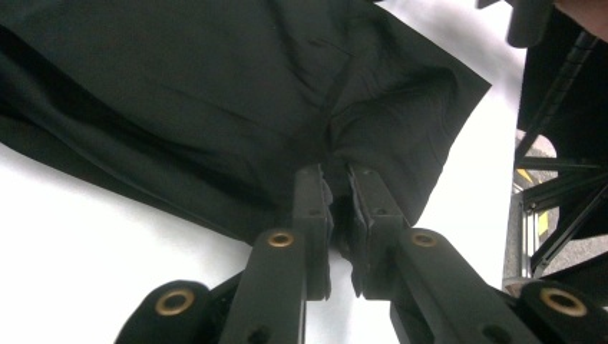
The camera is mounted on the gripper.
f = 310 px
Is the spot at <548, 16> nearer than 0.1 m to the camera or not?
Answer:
no
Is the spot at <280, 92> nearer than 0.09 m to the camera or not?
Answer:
no
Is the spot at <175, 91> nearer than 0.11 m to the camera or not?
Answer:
no
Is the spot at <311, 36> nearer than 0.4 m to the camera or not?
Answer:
yes
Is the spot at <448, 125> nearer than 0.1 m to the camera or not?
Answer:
no
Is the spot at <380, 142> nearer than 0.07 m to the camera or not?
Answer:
no
